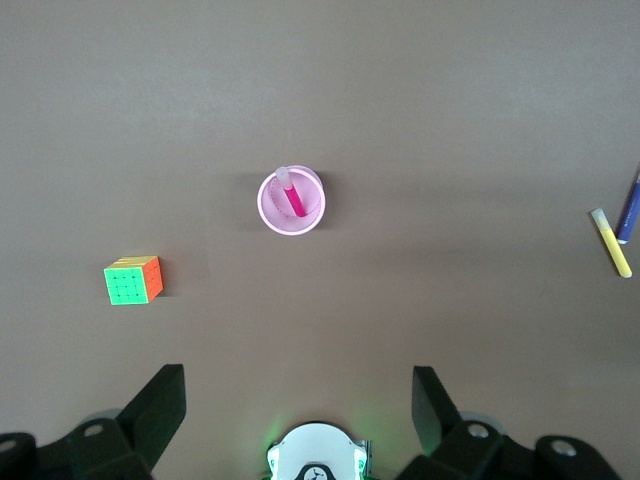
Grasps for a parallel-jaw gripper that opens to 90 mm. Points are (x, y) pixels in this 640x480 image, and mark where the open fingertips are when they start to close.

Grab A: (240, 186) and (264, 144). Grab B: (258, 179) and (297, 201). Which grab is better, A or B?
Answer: B

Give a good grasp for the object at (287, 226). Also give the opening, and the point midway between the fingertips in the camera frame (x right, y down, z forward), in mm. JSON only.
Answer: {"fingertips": [[282, 207], [309, 155]], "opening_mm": 79, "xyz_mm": [-37, -83, 521]}

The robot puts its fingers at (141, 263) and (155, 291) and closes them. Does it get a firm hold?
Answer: No

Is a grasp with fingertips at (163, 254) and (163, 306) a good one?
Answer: No

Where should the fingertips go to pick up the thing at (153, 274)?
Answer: [[148, 252], [148, 304]]

